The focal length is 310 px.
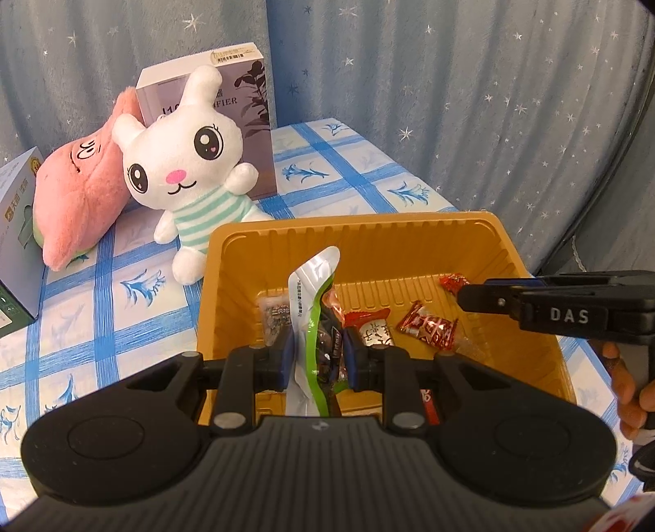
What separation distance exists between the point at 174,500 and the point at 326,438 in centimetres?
3.3

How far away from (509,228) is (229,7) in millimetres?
1123

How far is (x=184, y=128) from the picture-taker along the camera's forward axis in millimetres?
225

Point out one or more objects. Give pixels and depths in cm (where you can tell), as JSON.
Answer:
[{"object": "green box", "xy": [16, 246]}, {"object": "green-and-white snack pouch", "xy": [313, 327], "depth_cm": 13.1}, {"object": "red wrapper", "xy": [428, 403]}]

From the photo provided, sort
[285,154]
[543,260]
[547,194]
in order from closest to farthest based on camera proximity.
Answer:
[285,154], [547,194], [543,260]

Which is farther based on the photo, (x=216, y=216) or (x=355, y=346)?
(x=216, y=216)

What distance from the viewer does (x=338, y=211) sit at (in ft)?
1.207

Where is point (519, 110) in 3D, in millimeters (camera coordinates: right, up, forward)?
(524, 392, 607)

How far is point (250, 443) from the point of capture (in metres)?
0.053

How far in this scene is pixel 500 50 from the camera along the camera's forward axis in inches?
18.84

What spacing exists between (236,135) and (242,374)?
23.2 centimetres

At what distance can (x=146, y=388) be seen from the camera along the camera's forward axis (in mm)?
73

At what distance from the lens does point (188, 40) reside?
13.28 inches

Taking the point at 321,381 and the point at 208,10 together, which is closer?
the point at 321,381

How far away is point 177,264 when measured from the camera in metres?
0.275

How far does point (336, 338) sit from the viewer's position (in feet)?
0.451

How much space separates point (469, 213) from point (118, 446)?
0.304 meters

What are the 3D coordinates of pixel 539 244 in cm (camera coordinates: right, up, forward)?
(88.4, 5.9, 100.2)
